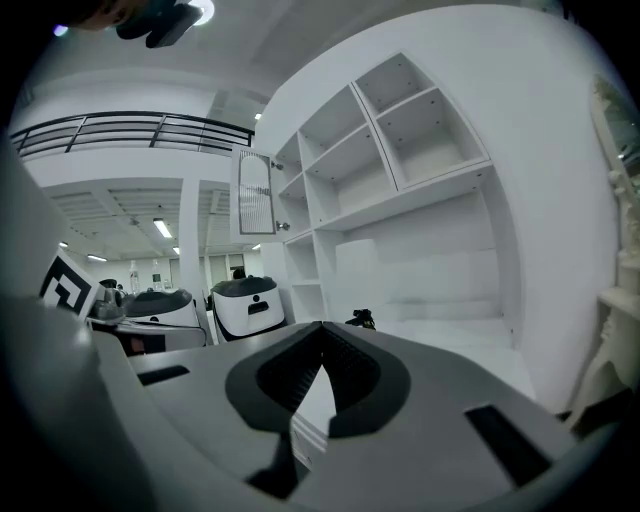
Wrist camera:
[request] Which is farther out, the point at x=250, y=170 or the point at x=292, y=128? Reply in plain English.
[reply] Looking at the point at x=250, y=170 and the point at x=292, y=128, the one further back is the point at x=292, y=128.
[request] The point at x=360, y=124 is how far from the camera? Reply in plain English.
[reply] The point at x=360, y=124 lies at roughly 73.6 centimetres from the camera.
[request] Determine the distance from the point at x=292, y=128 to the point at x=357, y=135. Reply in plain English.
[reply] In the real scene, the point at x=292, y=128 and the point at x=357, y=135 are separated by 116.9 centimetres, point to point.
